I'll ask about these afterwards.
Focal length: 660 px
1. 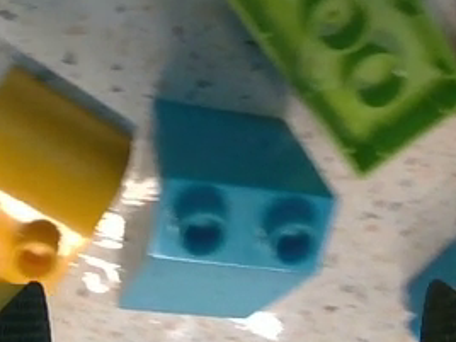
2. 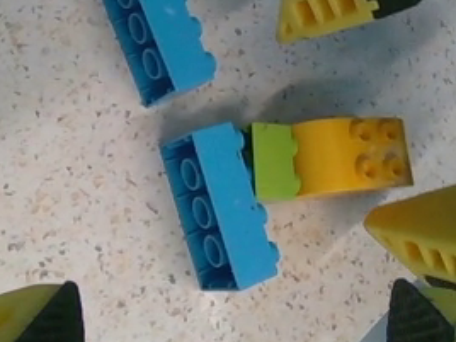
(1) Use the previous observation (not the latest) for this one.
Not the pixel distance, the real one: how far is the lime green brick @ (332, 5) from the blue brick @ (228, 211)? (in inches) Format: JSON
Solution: {"answer_in": 1.9}
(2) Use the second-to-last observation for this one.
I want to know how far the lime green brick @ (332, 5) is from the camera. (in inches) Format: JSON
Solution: {"answer_in": 5.3}
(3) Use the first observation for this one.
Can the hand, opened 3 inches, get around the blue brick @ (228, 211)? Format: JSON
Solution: {"answer": true}
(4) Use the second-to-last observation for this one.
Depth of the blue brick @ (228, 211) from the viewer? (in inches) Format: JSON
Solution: {"answer_in": 4.5}
